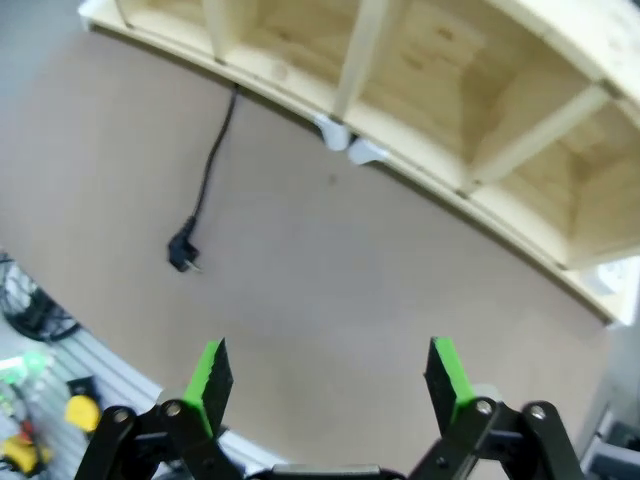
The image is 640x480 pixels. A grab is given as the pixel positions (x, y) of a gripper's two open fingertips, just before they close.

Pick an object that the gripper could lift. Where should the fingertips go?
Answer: [[165, 244], [204, 243]]

